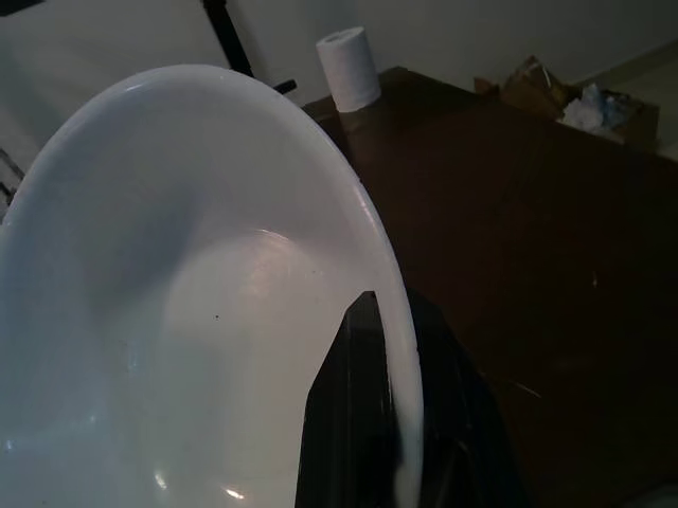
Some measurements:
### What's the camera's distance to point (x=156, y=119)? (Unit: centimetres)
about 10.9cm

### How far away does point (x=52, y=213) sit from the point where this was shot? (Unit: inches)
about 5.0in

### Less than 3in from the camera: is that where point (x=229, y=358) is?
no

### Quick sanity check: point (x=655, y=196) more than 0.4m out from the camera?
no

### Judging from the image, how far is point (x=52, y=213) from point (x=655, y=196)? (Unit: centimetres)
about 32.6cm

